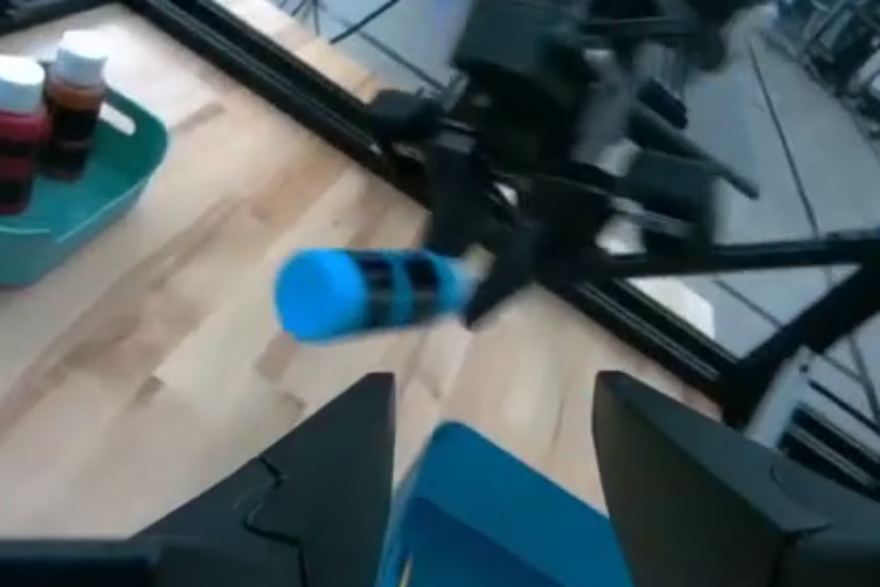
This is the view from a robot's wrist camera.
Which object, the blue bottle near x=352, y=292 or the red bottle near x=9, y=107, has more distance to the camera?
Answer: The red bottle
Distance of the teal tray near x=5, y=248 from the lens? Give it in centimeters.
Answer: 35.8 cm
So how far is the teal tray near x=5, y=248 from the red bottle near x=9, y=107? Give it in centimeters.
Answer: 8.0 cm
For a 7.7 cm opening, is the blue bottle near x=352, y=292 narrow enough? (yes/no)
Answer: Yes
